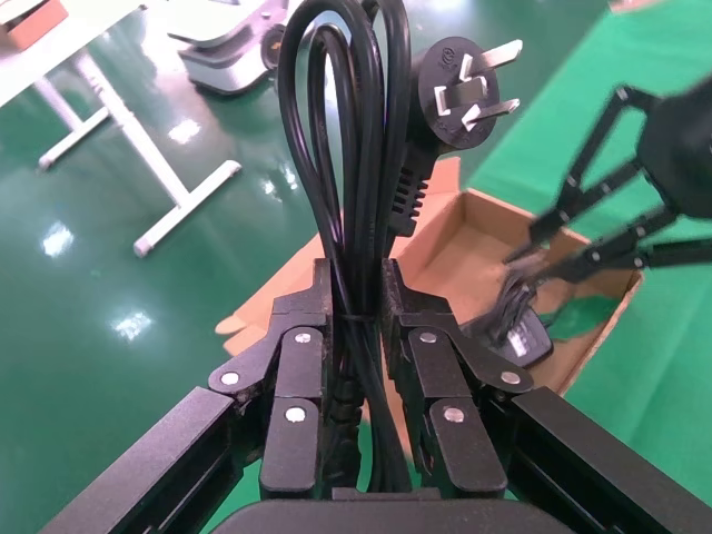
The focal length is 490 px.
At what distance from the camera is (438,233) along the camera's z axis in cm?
51.0

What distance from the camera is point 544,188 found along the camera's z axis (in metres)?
0.548

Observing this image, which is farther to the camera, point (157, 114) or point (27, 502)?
point (157, 114)

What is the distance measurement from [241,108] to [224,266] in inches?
32.67

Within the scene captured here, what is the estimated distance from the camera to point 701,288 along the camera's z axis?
1.461 feet

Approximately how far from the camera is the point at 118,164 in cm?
202.6

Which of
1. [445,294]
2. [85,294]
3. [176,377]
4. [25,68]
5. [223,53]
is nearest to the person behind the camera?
[445,294]

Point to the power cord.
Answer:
[352, 168]

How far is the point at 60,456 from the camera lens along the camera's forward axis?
1288mm

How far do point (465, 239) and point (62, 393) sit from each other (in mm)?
1400

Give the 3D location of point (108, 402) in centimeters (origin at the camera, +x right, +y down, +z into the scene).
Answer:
(-72.2, 39.4, 136.1)

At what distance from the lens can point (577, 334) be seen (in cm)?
44.2

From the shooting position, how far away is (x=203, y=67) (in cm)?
205.5

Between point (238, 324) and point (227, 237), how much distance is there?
3.569ft

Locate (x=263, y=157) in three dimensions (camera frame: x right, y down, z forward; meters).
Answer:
(-0.356, -0.419, 1.836)

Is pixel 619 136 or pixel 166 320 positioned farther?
pixel 166 320

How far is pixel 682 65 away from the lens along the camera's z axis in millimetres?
604

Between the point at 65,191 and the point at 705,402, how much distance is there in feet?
7.360
